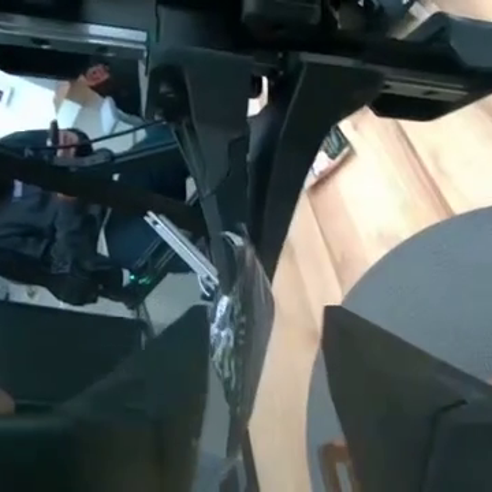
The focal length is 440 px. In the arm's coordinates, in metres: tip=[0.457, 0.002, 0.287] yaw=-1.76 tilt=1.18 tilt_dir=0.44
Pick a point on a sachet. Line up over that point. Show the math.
Sachet: at (235, 321)
Spot straight below the gripper: (271, 324)
Error right in the image ≈ -0.004 m
Error up in the image ≈ 0.001 m
Image right, in the arm's axes = (cos(yaw), sin(yaw)) = (cos(-1.76), sin(-1.76)) = (-0.188, -0.982)
Image up, in the arm's axes = (-sin(yaw), cos(yaw)) = (0.982, -0.188)
Move = error right * image right + error up * image up = -0.004 * (-0.188, -0.982) + 0.001 * (0.982, -0.188) = (0.002, 0.004) m
Target = tip + move = (0.457, 0.002) + (0.002, 0.004) = (0.459, 0.006) m
Length of the move = sqrt(0.002^2 + 0.004^2) = 0.004 m
Lined up before the move (within 0.02 m)? 0.004 < 0.02, so yes
